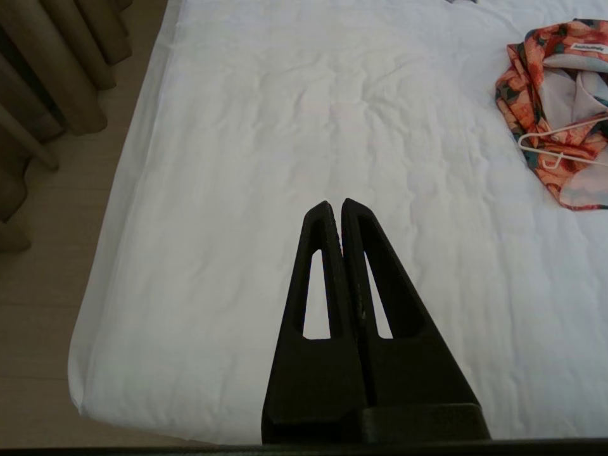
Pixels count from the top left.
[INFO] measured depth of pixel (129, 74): 166 centimetres
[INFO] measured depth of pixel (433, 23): 84 centimetres
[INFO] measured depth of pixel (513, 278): 58 centimetres
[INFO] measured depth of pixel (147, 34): 177 centimetres
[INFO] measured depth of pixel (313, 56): 80 centimetres
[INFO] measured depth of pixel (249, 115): 73 centimetres
